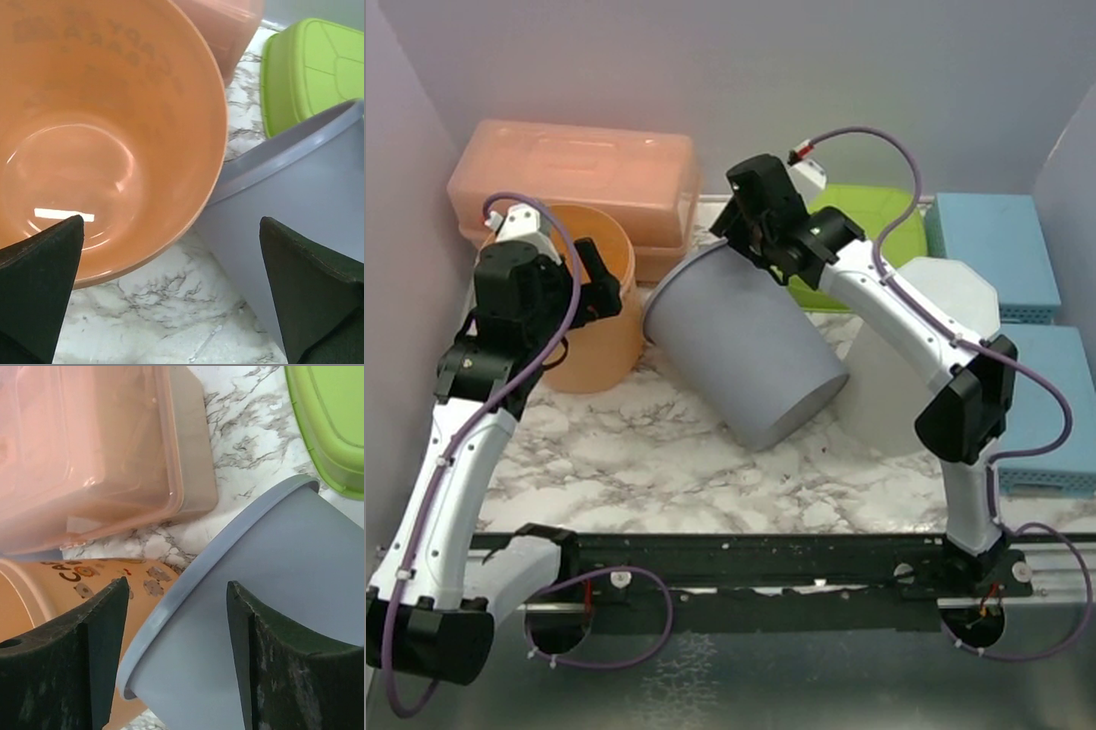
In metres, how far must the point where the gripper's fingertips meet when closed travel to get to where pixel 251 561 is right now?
0.048

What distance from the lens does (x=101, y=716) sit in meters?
0.107

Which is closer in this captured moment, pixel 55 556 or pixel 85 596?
pixel 85 596

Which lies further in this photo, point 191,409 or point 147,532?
point 147,532

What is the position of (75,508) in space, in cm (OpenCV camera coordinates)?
(-10.7, -3.9, 30.1)

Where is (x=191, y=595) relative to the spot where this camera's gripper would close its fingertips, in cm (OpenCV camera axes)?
(0.8, 0.6, 1.7)

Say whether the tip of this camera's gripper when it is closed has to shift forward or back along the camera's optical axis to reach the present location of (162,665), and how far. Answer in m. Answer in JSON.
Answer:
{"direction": "forward", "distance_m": 0.027}

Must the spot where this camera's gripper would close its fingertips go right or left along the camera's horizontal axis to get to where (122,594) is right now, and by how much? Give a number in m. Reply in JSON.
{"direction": "left", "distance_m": 0.025}

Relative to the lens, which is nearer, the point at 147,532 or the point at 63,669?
the point at 63,669

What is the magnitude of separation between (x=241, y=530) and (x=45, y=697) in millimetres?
123

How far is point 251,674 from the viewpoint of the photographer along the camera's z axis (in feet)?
0.300

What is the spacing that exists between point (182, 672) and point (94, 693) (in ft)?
0.273

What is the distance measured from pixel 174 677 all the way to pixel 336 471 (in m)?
0.243

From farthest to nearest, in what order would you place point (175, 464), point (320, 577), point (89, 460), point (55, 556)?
point (55, 556), point (175, 464), point (89, 460), point (320, 577)

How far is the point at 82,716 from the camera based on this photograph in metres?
0.089

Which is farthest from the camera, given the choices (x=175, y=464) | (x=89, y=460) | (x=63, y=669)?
(x=175, y=464)

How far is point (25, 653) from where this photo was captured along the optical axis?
63mm

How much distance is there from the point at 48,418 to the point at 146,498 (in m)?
0.119

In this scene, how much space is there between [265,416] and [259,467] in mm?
64

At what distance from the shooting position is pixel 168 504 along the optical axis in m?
0.318

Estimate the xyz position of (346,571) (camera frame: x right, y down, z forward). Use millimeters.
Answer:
(100, 14, 177)

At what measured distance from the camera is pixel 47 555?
664mm

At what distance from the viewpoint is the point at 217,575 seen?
16.6cm

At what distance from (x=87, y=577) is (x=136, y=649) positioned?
0.163 m

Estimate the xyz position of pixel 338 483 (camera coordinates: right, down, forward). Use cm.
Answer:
(17.0, -7.0, 31.8)

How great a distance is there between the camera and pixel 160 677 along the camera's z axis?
17.9 cm

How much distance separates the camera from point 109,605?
119 mm
